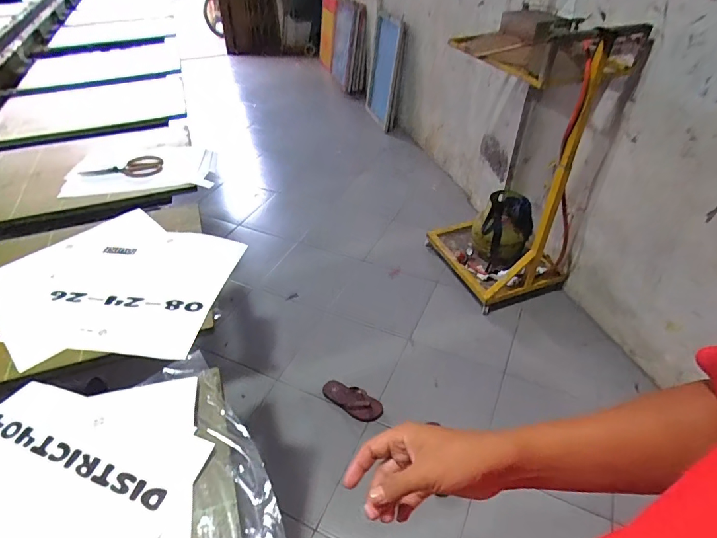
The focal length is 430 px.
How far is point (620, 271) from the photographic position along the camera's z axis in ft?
5.496

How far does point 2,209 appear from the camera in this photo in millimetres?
990

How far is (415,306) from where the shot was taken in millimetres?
2093

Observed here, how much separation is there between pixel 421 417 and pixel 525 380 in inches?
16.95

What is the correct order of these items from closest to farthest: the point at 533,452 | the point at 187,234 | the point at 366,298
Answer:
the point at 533,452, the point at 187,234, the point at 366,298

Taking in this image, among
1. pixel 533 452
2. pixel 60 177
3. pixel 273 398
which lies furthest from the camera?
pixel 273 398

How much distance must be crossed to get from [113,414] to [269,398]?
3.591 feet

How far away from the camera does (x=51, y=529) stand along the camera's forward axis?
48.0 cm

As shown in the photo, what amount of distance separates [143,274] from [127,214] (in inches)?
8.07

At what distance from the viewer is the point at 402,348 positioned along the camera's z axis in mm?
1725

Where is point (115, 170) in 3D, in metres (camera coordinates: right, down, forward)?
(-0.608, -0.247, 1.086)

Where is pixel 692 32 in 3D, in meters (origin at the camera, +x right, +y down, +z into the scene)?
(0.897, -0.633, 1.166)

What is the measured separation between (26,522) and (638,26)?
5.449ft

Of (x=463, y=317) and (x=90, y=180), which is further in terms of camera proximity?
(x=463, y=317)

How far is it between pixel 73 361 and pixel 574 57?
1458 millimetres

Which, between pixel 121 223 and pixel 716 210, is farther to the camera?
pixel 716 210

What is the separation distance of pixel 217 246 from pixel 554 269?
5.247ft

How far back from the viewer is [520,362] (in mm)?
1716

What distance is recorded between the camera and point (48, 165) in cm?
109.1

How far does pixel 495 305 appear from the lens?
6.334 ft

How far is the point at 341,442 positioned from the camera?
62.92 inches

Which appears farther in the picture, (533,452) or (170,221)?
(170,221)

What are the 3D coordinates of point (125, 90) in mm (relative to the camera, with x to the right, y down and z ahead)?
(-813, -620, 1514)
